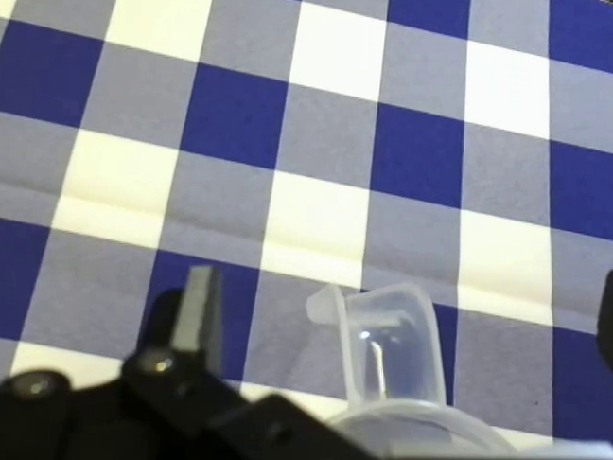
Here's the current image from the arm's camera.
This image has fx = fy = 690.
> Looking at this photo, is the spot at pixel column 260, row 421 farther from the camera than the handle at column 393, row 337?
Nope.
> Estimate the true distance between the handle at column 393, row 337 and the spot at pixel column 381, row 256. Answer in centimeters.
3.5 cm.
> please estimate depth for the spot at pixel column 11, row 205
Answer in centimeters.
26.4 cm.
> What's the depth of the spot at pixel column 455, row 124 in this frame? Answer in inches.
12.4 in.
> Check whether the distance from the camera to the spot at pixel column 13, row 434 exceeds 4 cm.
Yep.
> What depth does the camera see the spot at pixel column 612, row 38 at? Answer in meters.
0.349 m.
